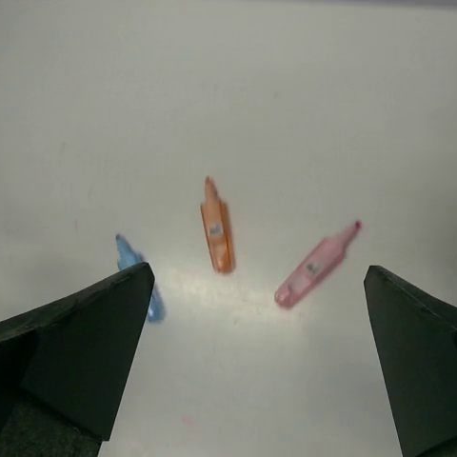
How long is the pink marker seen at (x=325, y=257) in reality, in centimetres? Roughly 11.8 centimetres
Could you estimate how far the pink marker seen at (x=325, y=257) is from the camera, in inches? Roughly 14.8 inches
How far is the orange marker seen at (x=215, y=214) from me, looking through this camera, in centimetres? Roughly 41.4 centimetres
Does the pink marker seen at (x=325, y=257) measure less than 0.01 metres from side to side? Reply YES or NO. NO
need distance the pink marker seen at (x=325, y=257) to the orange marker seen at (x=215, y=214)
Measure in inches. Roughly 5.1 inches
